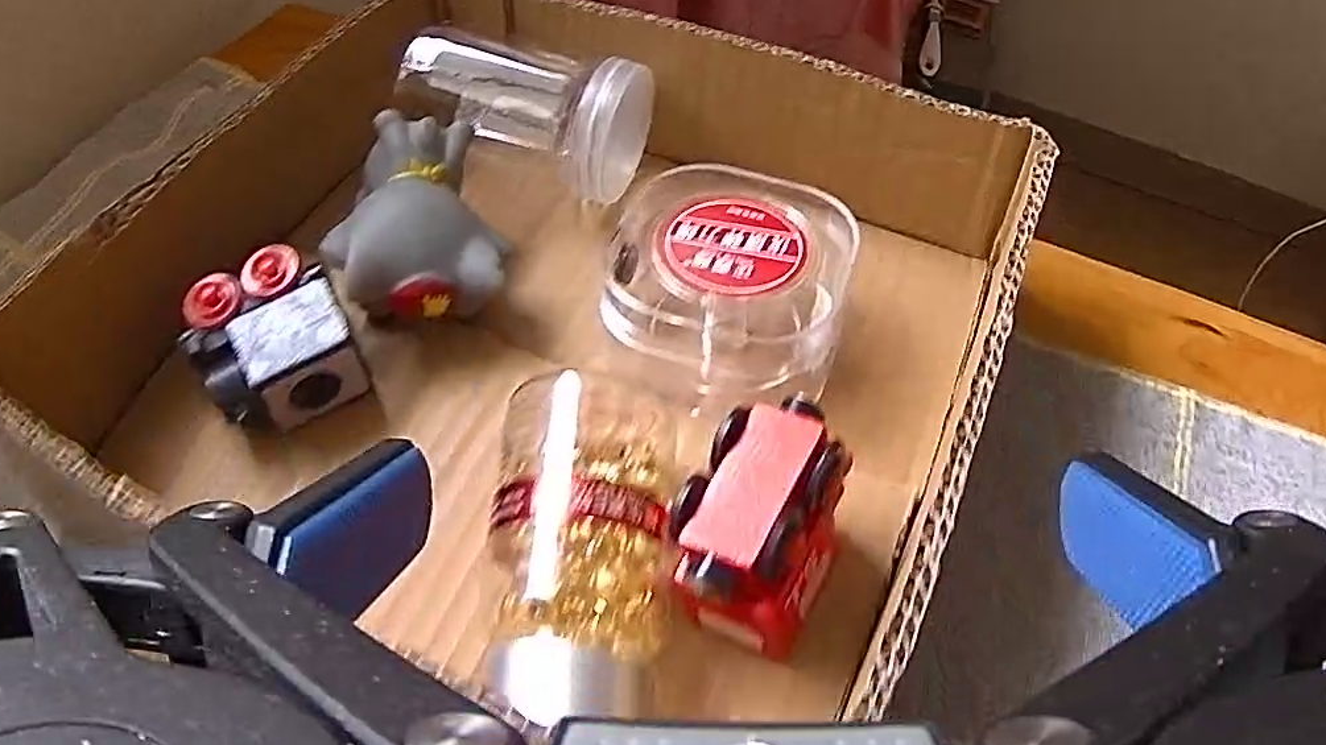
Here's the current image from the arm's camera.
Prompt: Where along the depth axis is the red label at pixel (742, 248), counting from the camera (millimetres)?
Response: Maybe 298 millimetres.

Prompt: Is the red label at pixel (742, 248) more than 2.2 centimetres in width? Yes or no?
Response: Yes

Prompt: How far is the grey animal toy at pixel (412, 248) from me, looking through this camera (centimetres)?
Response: About 28.6 centimetres.

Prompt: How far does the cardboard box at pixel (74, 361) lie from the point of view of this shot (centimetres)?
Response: 24.7 centimetres, roughly.

